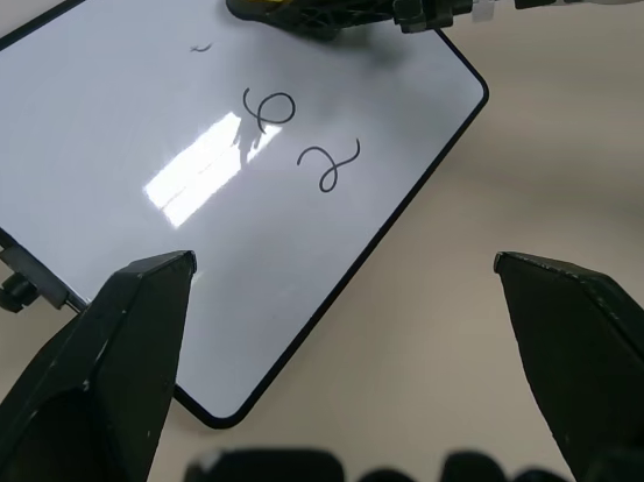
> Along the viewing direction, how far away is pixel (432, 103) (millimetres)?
In this image, the depth of pixel (432, 103) is roughly 287 mm.
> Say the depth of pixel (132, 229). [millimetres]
The distance from the camera to pixel (132, 229) is 199 mm.
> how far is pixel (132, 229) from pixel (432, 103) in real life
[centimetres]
The distance of pixel (432, 103) from pixel (132, 229) is about 19.4 cm.
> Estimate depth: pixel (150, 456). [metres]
Pixel (150, 456) sits 0.076 m from the camera.
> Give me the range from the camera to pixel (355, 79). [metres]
Pixel (355, 79) appears at a camera distance of 0.261 m.
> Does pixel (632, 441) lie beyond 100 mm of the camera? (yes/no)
No.
